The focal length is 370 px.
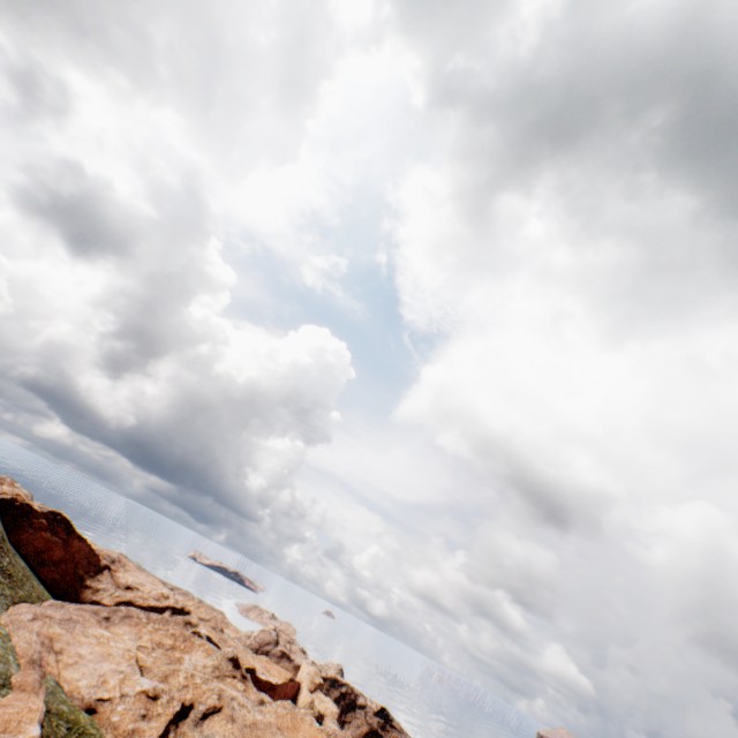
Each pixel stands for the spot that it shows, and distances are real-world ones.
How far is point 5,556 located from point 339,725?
6505 centimetres

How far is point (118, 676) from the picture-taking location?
3625 centimetres

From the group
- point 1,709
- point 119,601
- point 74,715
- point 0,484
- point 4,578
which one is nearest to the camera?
point 1,709

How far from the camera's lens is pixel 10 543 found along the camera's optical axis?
4903cm

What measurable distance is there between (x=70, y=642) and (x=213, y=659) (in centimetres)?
2439

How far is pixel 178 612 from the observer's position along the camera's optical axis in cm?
7088

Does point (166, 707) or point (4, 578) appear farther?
point (4, 578)

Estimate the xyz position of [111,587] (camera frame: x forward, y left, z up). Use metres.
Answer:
(64.75, 45.22, -38.34)

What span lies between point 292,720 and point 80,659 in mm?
26188

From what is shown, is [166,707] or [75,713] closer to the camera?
[75,713]

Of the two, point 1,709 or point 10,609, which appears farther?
point 10,609

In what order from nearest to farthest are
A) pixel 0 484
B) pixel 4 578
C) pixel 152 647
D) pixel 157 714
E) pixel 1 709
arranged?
1. pixel 1 709
2. pixel 157 714
3. pixel 4 578
4. pixel 152 647
5. pixel 0 484

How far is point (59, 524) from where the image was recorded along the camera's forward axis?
5650cm

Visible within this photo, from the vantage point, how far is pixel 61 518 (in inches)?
2232

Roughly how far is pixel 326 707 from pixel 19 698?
65828 millimetres

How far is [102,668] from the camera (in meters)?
36.2

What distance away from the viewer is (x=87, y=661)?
35.9m

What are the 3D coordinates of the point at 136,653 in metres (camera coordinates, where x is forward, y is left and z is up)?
(41.94, 26.41, -32.30)

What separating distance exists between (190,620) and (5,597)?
33514 mm

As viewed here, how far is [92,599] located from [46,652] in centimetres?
3078

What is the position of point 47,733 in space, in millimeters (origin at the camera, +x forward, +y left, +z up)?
(25312, 22030, -25036)

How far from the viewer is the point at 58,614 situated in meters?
40.7

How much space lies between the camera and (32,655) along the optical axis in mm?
30828
